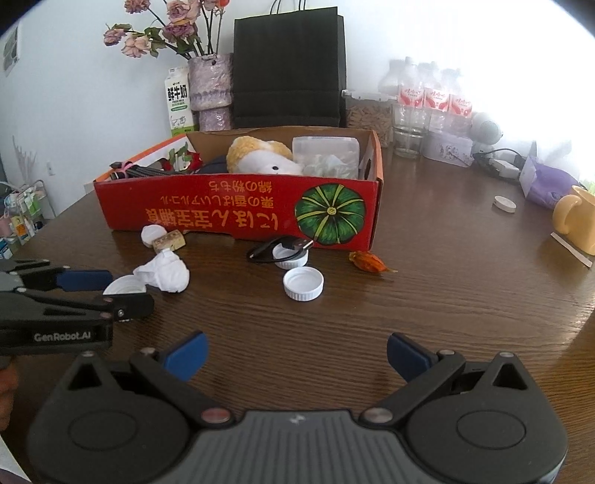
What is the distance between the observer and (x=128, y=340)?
0.18 meters

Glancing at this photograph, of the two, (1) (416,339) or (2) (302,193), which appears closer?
(1) (416,339)

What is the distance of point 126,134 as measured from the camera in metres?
0.82

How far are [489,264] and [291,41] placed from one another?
578mm

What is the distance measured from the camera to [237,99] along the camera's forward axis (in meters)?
0.57

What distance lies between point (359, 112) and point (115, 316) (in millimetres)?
581

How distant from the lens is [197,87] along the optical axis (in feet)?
1.81

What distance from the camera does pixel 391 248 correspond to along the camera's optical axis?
0.26 meters

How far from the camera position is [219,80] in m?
0.55

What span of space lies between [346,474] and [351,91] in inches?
24.85

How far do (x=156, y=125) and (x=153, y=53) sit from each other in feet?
1.10

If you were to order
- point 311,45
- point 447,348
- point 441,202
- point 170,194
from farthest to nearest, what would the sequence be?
1. point 311,45
2. point 441,202
3. point 170,194
4. point 447,348

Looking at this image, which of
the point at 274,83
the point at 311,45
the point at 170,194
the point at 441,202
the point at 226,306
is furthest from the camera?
the point at 274,83

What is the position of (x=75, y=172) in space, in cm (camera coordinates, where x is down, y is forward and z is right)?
(-49.4, 101.1, -114.8)

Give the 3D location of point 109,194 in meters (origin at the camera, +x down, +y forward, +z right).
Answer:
(-0.088, 0.265, -0.226)

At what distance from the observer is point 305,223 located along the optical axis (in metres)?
0.24

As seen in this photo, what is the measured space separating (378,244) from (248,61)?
1.812 ft

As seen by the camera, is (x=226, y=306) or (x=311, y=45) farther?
(x=311, y=45)

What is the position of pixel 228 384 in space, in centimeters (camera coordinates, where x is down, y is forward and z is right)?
(7.0, 15.4, -4.3)

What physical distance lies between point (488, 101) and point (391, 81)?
0.844 ft

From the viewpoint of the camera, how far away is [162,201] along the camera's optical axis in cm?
25.6

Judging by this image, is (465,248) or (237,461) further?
(465,248)

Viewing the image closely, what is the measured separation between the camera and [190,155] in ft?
1.23
